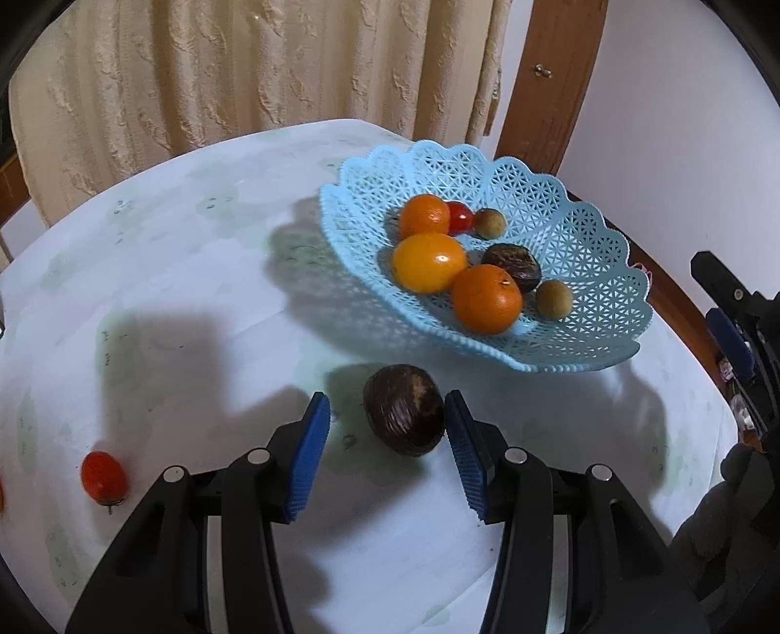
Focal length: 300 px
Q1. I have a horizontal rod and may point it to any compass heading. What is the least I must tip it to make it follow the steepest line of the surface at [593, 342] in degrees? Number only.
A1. 49

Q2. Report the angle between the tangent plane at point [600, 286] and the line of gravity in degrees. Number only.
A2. 41

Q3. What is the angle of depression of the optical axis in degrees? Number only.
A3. 52

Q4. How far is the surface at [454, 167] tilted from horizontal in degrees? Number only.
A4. 56

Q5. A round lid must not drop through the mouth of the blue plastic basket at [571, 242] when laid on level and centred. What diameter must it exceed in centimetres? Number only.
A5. 20.3

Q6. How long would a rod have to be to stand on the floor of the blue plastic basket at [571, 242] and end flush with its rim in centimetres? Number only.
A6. 5.1

